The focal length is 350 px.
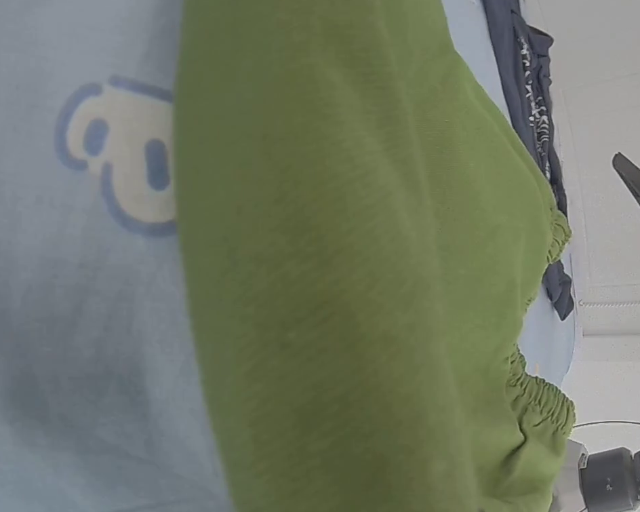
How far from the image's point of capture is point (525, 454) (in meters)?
0.142

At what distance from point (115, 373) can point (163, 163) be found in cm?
5.5

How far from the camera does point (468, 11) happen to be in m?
0.309

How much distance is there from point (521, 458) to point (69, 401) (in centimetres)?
18.0

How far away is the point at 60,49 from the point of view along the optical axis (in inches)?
2.68

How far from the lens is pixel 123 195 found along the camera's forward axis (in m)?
0.082

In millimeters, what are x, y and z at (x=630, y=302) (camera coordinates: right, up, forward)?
(688, -120, 608)

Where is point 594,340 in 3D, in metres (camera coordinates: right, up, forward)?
(0.628, -0.211, 0.665)

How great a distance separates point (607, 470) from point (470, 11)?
56.6 centimetres

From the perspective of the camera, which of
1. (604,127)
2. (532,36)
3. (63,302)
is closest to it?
(63,302)

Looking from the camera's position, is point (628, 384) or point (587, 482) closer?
point (587, 482)

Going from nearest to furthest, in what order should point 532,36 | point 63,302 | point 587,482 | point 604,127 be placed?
point 63,302
point 587,482
point 532,36
point 604,127

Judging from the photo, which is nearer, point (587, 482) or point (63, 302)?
point (63, 302)

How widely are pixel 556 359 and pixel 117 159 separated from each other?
632mm

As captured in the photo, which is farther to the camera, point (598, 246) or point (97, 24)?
point (598, 246)

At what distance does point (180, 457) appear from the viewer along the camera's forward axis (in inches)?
3.47

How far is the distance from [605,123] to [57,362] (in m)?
0.979

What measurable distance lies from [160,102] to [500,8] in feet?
1.767

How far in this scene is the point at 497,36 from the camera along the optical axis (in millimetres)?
365

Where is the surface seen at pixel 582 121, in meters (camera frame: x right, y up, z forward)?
(0.632, 0.317, 0.669)

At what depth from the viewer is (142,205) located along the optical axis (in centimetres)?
8.6

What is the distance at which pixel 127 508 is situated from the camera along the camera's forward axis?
0.075 metres

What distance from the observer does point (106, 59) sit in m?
0.077
